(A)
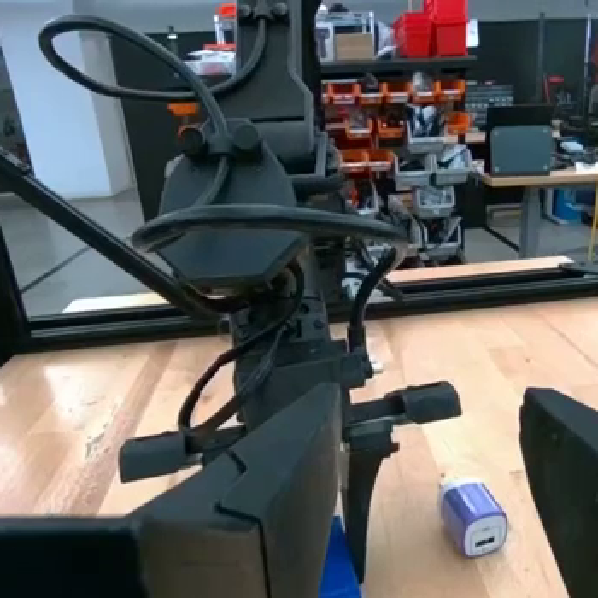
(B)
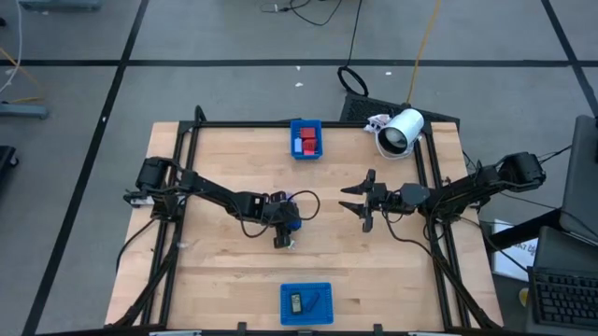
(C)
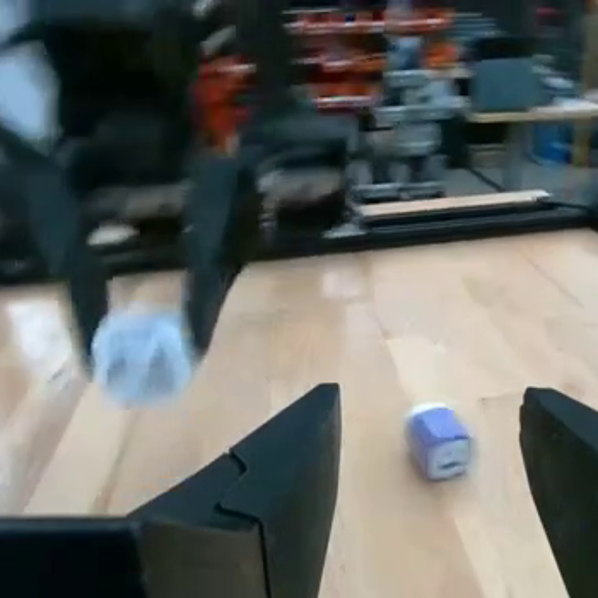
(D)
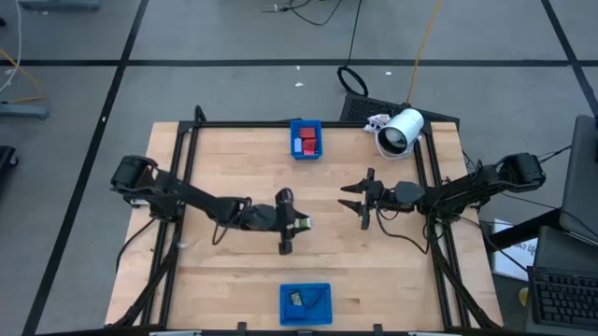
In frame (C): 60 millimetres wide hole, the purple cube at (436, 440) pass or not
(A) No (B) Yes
B

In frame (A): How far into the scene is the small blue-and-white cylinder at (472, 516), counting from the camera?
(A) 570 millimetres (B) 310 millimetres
B

